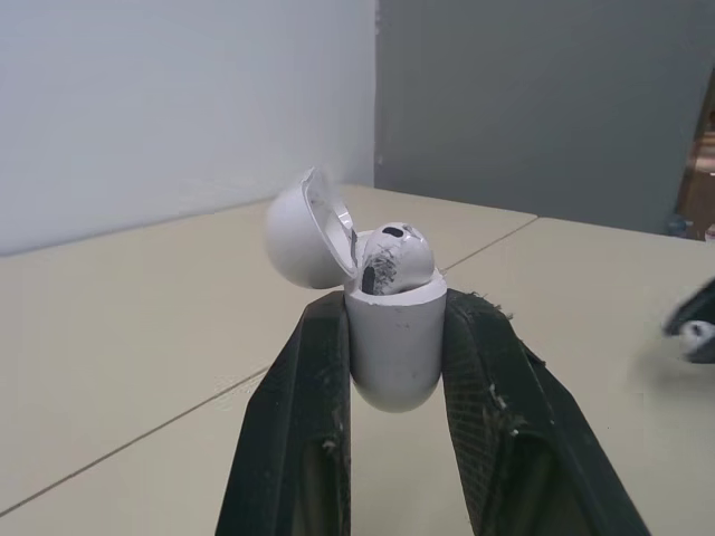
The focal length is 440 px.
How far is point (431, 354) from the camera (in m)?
0.082
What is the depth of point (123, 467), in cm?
22.1
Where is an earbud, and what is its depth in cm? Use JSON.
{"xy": [398, 259], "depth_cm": 8.0}
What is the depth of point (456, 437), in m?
0.077
